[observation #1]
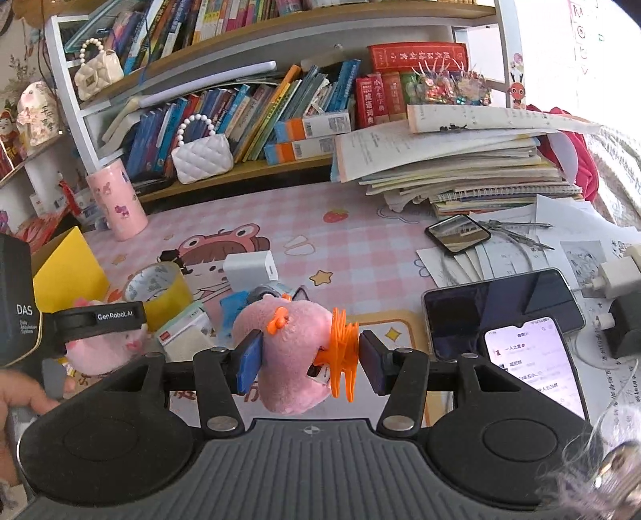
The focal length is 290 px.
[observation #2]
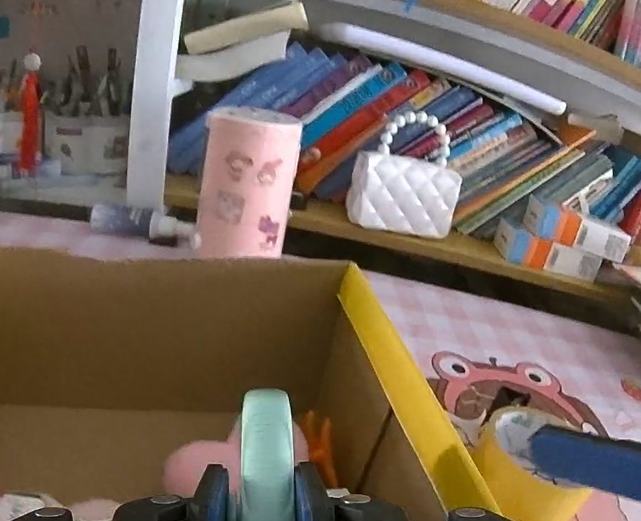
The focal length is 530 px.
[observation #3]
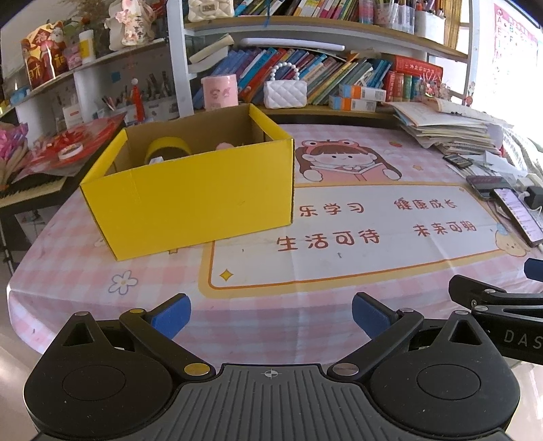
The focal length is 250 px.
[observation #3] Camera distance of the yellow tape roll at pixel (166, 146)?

~14.4 inches

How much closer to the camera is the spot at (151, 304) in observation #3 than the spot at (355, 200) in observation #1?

9.0 inches

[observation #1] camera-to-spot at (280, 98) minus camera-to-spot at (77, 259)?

~7.7 inches

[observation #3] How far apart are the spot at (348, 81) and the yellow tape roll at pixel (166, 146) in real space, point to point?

~24.0 inches

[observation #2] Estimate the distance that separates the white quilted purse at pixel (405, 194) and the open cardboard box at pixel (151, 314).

~14.7 inches

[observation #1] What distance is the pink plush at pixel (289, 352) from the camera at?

~4.8 inches

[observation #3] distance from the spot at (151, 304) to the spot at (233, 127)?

~12.7 inches

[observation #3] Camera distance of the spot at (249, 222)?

~12.1 inches

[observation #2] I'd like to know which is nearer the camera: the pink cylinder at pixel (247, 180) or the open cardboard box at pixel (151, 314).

the open cardboard box

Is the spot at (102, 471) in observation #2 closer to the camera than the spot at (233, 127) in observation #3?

yes

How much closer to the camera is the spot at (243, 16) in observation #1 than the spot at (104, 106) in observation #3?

11.0 inches

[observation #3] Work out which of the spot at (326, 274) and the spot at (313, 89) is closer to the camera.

the spot at (326, 274)

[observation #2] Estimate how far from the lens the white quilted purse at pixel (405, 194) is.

~23.1 inches

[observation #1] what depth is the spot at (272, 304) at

~5.6 inches

